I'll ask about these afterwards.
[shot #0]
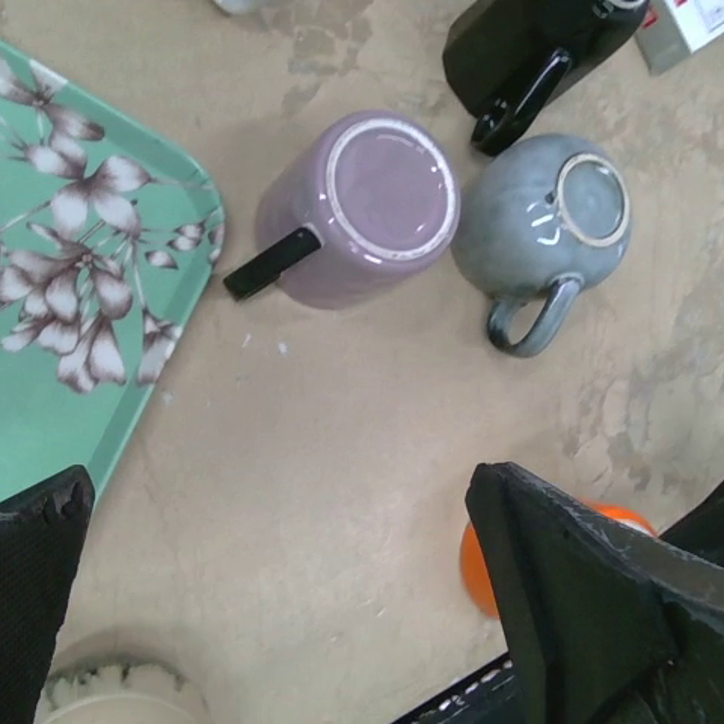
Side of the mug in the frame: right.
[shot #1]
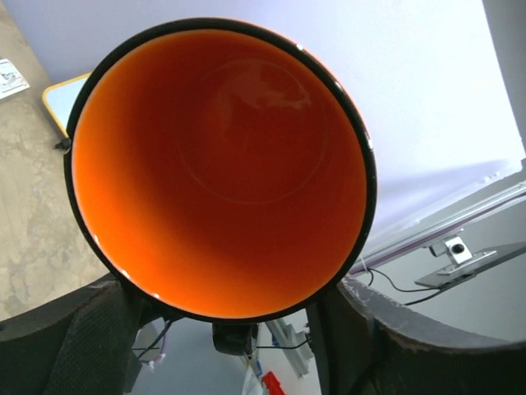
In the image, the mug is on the left.
